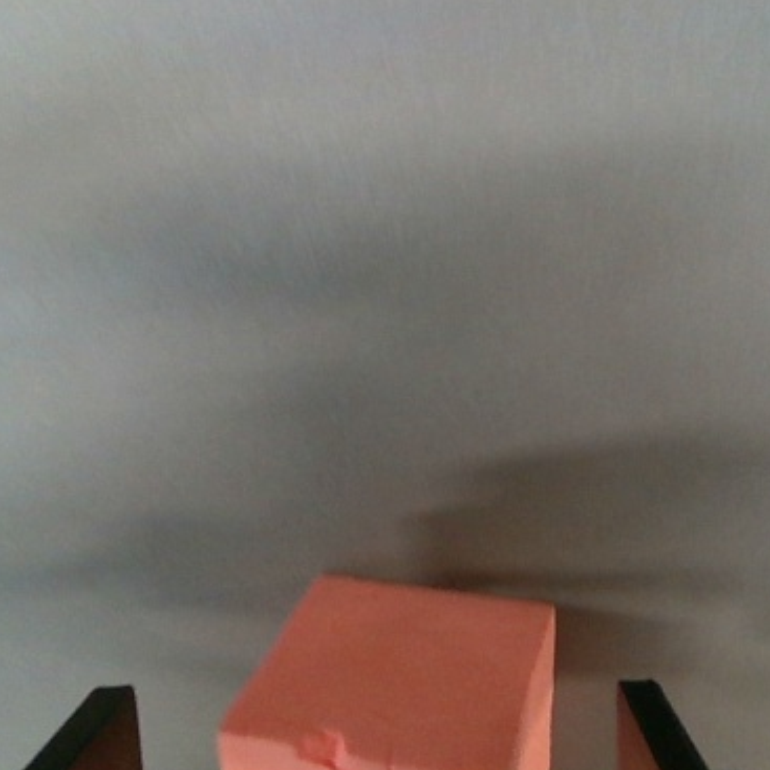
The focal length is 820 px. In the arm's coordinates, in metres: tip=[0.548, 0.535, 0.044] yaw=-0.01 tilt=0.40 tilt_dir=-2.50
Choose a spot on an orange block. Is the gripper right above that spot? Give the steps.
Orange block: at (387, 756)
Going straight down, the gripper lands at: (379, 697)
Error right in the picture ≈ 0.009 m
Error up in the picture ≈ 0.006 m (as if seen from straight overhead; perspective puts the point's pixel below the landing spot)
Picture right, in the arm's axes = (cos(yaw), sin(yaw)) = (cos(-0.01), sin(-0.01)) = (1.000, -0.010)
Picture up, in the arm's axes = (-sin(yaw), cos(yaw)) = (0.010, 1.000)
Move = error right × picture right + error up × picture up = 0.009 × (1.000, -0.010) + 0.006 × (0.010, 1.000) = (0.009, 0.006) m
Goal = tip + move = (0.548, 0.535) + (0.009, 0.006) = (0.557, 0.541) m
Distance to move = √(0.009² + 0.006²) = 0.011 m
Lined up (within 0.02 m)? 0.011 < 0.02, so yes
